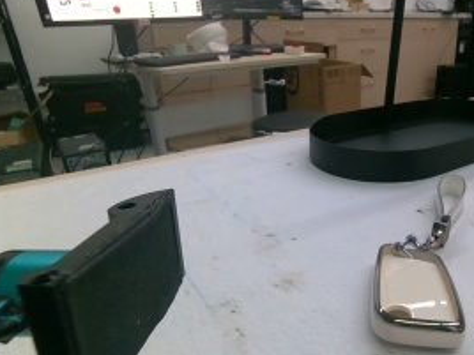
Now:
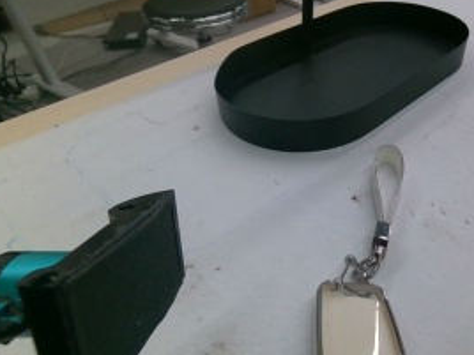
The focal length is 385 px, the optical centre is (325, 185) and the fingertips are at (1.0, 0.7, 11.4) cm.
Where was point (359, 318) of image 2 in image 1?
[416, 272]
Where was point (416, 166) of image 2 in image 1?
out of view
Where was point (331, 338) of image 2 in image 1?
[389, 280]
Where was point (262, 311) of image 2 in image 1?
[328, 267]
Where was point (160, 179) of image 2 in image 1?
[256, 187]
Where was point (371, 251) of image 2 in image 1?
[431, 234]
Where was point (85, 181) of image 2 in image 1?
[200, 184]
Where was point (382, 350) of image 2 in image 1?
[436, 293]
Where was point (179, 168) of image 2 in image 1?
[272, 183]
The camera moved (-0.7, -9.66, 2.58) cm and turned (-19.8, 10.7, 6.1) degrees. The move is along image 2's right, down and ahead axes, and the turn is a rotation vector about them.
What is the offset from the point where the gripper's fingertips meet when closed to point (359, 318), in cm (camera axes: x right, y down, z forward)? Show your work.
Match in image 1: (416, 272)
Lens distortion: small
Corrected for the turn = (416, 272) rotated by (19.8, -10.7, -6.1) degrees = (343, 131)
Parallax in y = 131 - 318 = -187 px
Pixels from centre = 131 - 185 = -54 px
Depth = (focal length · move down - pixels from centre · move ahead) / parallax = (385 · (-9.66) - (-54) · 2.58) / (-187) = (-3719.1 - (-139.32)) / (-187) = -3579.78 / (-187) = 19.1 cm
Right of the camera = (x - centre x) · depth / focal length = (359 - 325) · 19.1 / 385 = 1.7 cm
Down from the camera = (y - centre y) · depth / focal length = (318 - 185) · 19.1 / 385 = 6.6 cm
From the fingertips = (right, down, depth) - fingertips = (1.7, 6.6, 19.1) - (1.0, 0.7, 11.4) = (0.7, 5.9, 7.7) cm
Is that point where the fingertips would close? no
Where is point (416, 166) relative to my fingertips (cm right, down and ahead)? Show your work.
Match in image 1: out of view, so can't triangulate
Depth by eye ≈ 29.1 cm
Right of the camera = (x - centre x) · depth / focal length = (416 - 325) · 29.1 / 385 = 6.9 cm
Down from the camera = (y - centre y) · depth / focal length = (166 - 185) · 29.1 / 385 = -1.4 cm
From the fingertips = (right, down, depth) - fingertips = (6.9, -1.4, 29.1) - (1.0, 0.7, 11.4) = (5.9, -2.1, 17.7) cm
Is that point where the fingertips would close? no
